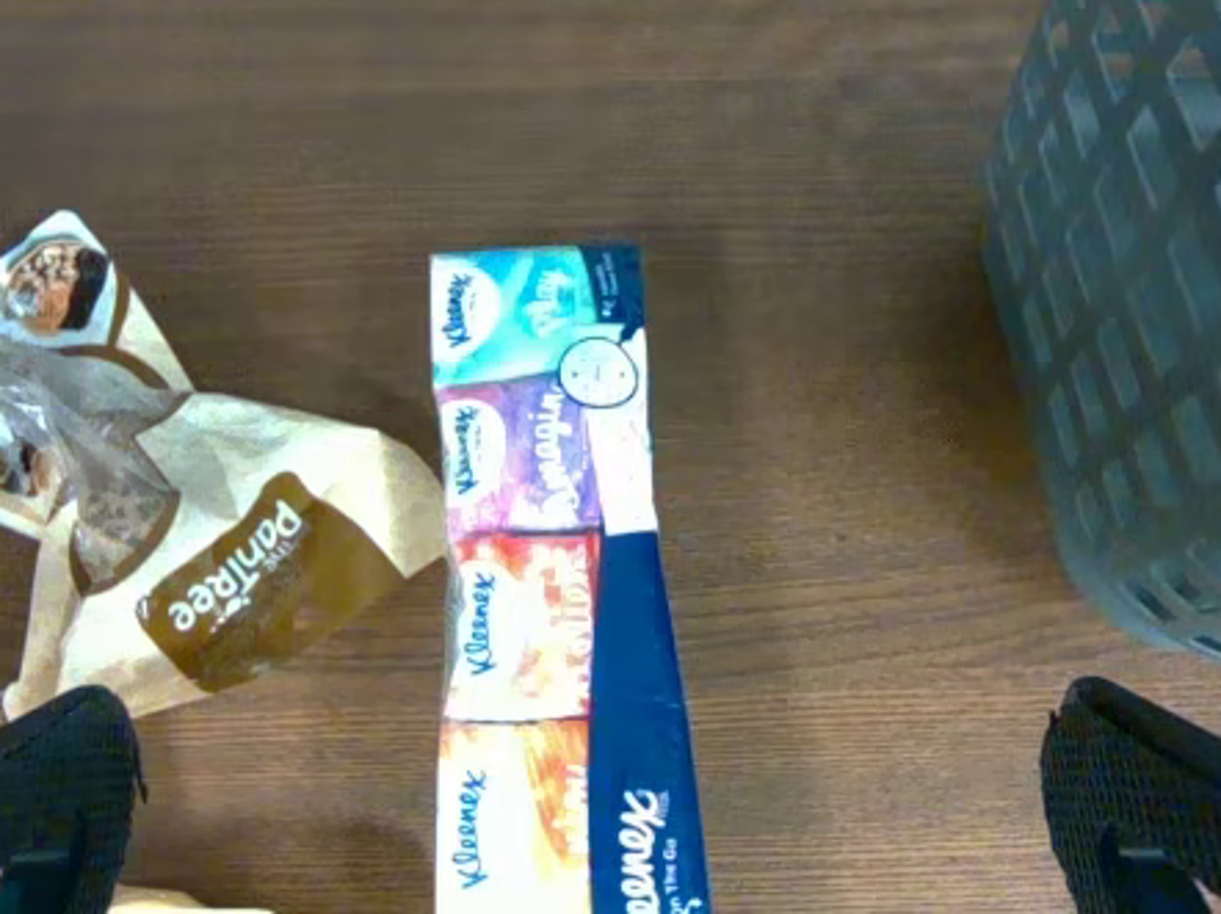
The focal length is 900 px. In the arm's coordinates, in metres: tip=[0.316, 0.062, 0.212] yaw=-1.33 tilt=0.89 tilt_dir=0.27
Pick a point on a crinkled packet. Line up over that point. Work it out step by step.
Crinkled packet: pixel (570, 827)
Spot straight below the gripper: (627, 794)
Gap right in the image ≈ -0.015 m
Gap up in the image ≈ -0.009 m
Image right, in the arm's axes = (cos(yaw), sin(yaw)) = (cos(-1.33), sin(-1.33)) = (0.238, -0.971)
Image up, in the arm's axes = (-sin(yaw), cos(yaw)) = (0.971, 0.238)
Move = gap right × image right + gap up × image up = -0.015 × (0.238, -0.971) + (-0.009) × (0.971, 0.238) = (-0.012, 0.012) m
Goal = tip + move = (0.316, 0.062) + (-0.012, 0.012) = (0.304, 0.074) m
Length of the move = √((-0.012)² + 0.012²) = 0.017 m
Lined up before moving (within 0.02 m)? 0.017 < 0.02, so yes
